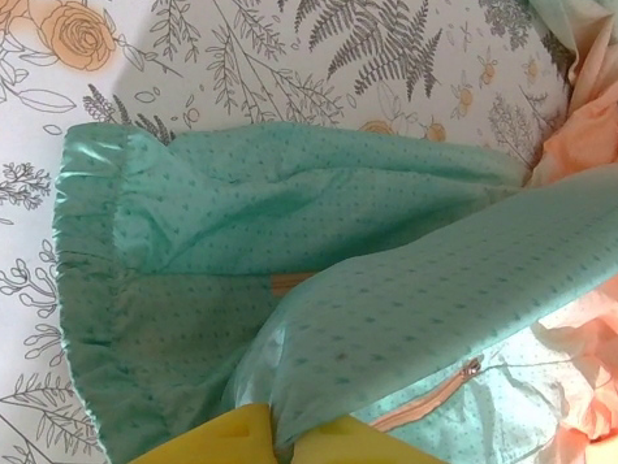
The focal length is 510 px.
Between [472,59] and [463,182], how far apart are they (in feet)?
0.354

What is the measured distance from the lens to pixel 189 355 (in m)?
0.208

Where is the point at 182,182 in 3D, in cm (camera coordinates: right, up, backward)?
(-5.1, 2.0, -20.4)

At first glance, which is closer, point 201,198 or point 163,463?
point 163,463

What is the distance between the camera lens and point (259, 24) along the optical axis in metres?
0.255

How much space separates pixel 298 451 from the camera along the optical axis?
7.2cm

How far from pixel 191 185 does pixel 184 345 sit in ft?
0.219

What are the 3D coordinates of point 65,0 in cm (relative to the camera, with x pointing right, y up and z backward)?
(-9.7, 9.2, -19.7)

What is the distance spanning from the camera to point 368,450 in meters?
0.073

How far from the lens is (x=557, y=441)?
16.18 inches

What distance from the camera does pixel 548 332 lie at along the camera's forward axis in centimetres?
39.4

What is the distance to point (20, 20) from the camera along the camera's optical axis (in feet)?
0.613

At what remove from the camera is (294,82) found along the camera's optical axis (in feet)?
0.883

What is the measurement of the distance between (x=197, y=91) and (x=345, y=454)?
0.646ft

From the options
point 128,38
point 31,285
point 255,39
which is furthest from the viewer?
point 255,39

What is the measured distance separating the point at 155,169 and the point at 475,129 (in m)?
0.253

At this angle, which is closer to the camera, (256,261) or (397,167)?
(256,261)

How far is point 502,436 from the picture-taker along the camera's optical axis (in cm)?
36.7

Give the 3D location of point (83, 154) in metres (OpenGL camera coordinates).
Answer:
(-0.085, 0.030, -0.188)

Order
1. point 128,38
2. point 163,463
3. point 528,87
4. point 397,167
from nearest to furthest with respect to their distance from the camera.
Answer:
point 163,463 → point 128,38 → point 397,167 → point 528,87

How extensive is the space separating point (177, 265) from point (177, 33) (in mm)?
105

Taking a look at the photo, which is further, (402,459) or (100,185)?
(100,185)

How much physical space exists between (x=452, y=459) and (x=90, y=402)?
0.248 metres
